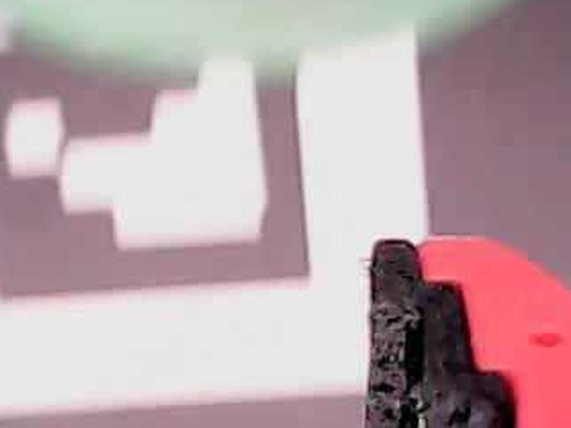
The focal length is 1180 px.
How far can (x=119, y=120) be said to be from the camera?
139mm

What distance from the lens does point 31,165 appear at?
141 millimetres

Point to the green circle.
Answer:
[203, 6]

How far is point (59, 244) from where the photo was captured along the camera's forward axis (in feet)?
0.478

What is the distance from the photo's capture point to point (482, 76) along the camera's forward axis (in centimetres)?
13.4
